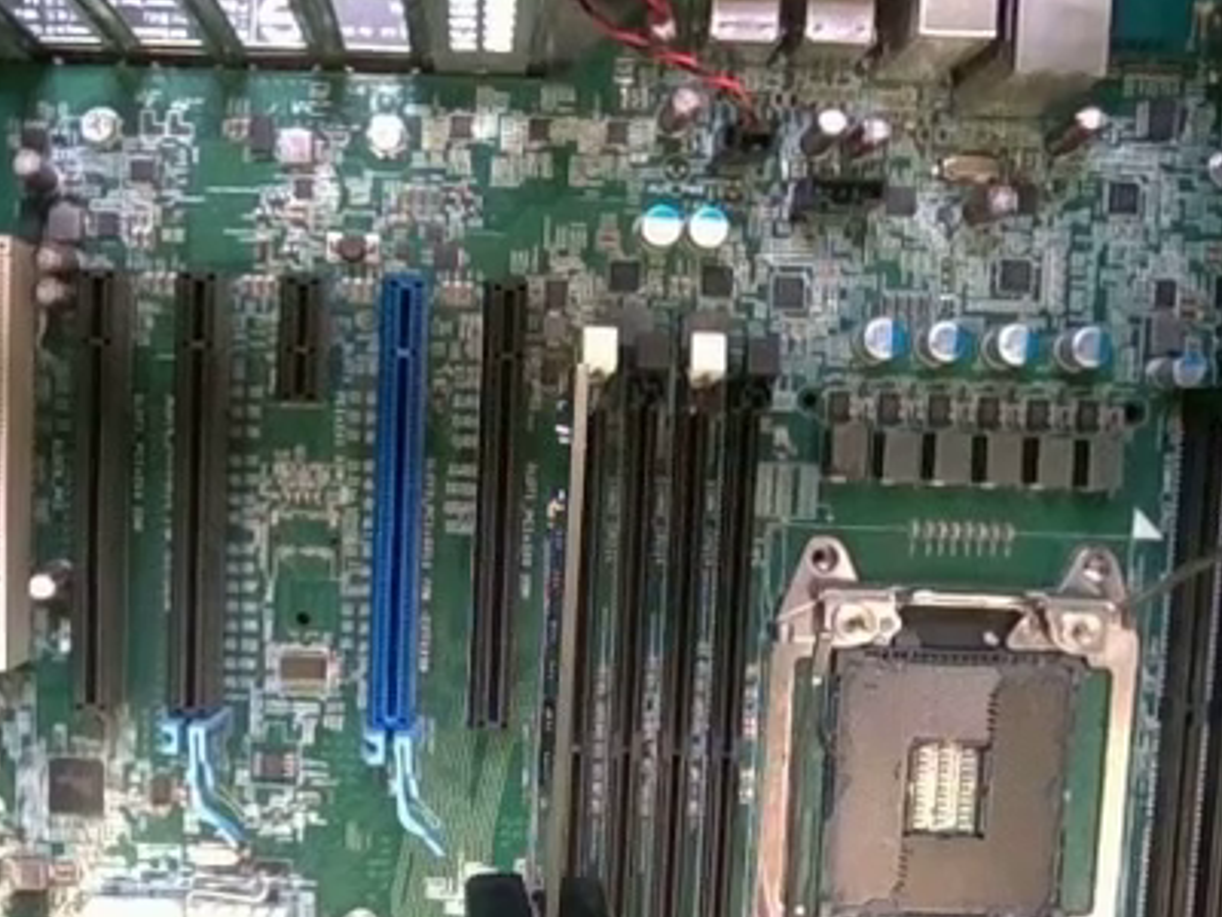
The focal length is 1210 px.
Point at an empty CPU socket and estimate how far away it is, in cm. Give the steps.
Pixel: (942, 793)
Opposite edges: (767, 759), (1130, 775)
Apparent size = sqrt((1130 - 767)^2 + (775 - 759)^2) = 363 px
True size ≈ 7.6 cm
Distance = focal length * true size / apparent size = 1210 * 7.6 / 363 = 25.3 cm
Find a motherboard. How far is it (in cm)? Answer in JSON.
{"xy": [297, 567], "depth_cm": 25.0}
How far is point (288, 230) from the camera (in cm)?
24.5
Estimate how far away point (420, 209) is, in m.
0.244
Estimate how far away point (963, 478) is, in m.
0.240
